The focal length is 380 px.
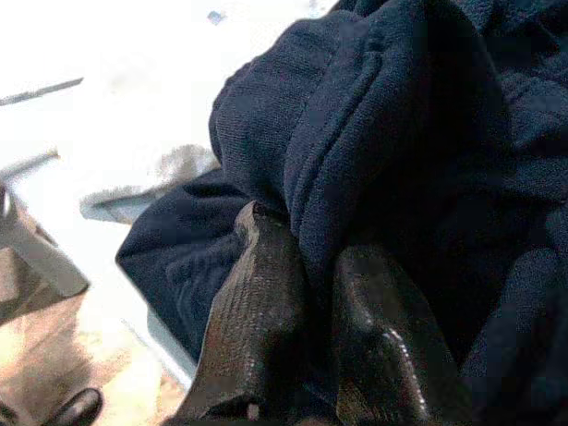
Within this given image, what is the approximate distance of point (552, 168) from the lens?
0.315ft

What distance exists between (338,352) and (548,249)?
0.214 ft

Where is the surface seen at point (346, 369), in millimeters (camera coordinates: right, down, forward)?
(11, 27, 64)

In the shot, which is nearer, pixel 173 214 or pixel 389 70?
pixel 389 70

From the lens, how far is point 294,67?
0.09 meters

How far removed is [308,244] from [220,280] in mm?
45

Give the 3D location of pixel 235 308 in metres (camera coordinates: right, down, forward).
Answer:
(-0.008, 0.015, 0.060)

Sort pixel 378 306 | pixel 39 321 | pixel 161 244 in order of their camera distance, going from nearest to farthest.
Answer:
pixel 378 306 < pixel 161 244 < pixel 39 321

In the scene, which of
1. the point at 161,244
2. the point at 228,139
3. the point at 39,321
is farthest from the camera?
the point at 39,321

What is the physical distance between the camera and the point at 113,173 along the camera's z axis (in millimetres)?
157

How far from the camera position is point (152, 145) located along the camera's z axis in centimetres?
15.8

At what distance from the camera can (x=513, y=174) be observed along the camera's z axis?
0.315 feet

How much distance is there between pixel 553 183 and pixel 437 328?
0.06 metres

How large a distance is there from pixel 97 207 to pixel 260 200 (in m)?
0.11

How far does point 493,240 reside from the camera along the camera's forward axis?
0.10m

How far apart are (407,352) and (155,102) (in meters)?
0.16

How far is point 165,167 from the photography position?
0.505ft

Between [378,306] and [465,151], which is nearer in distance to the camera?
[378,306]

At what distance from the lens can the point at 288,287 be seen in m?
0.06

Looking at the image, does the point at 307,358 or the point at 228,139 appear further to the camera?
the point at 228,139

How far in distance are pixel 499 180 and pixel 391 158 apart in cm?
4.0

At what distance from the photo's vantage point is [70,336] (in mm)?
861

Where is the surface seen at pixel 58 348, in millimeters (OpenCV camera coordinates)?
(-514, 309, 845)
